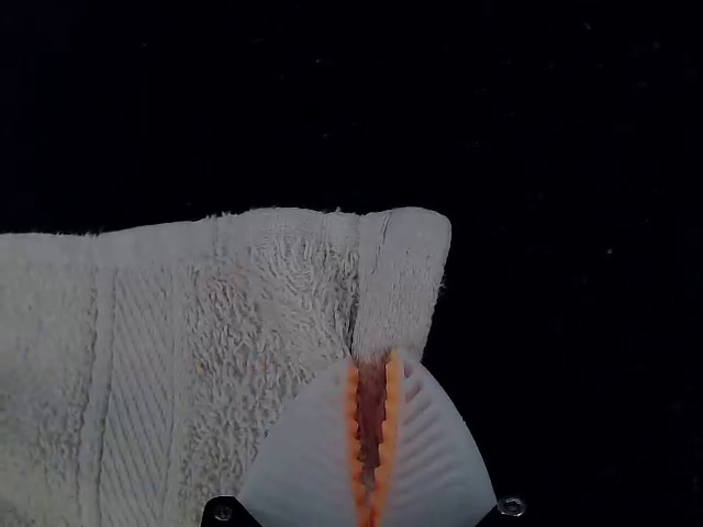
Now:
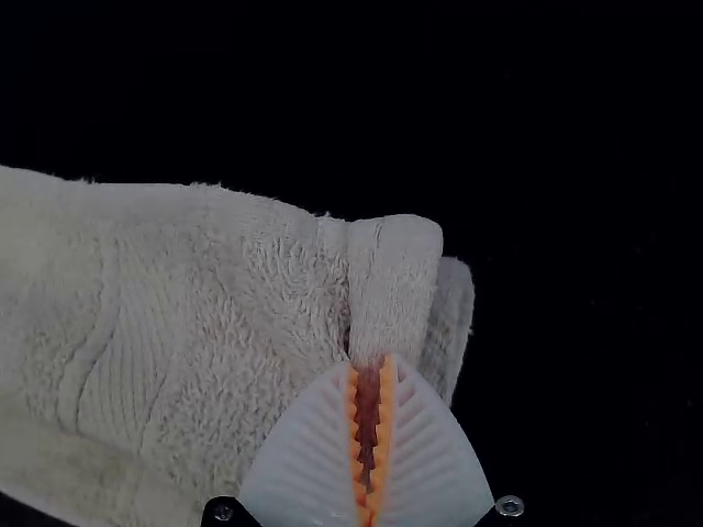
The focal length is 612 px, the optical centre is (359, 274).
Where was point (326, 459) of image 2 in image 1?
moved
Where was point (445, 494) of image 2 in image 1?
moved
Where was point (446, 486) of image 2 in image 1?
moved
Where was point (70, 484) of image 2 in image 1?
out of view
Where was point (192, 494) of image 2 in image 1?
out of view
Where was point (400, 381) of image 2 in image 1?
moved
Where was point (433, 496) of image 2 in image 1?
moved
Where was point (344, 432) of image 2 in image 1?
moved
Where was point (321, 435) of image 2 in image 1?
moved
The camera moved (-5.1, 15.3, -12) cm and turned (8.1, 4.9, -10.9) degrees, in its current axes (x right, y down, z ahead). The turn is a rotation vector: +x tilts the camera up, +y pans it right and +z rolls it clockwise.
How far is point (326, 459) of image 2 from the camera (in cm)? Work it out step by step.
In image 1: it moved, so can't triangulate
Depth by eye: about 10.7 cm
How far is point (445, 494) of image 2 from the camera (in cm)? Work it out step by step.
In image 1: it moved, so can't triangulate
Depth by eye: about 9.8 cm
